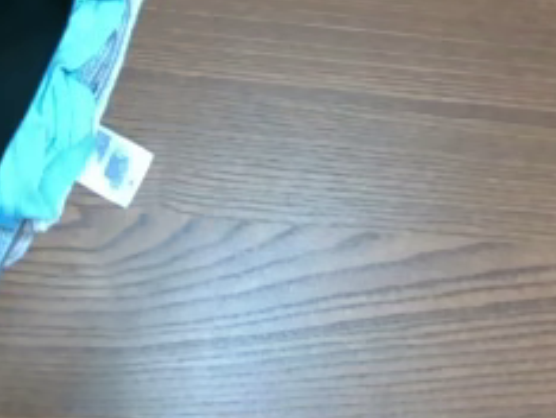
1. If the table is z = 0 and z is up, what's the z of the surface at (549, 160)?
0.0cm.
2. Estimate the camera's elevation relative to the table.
45.7cm.
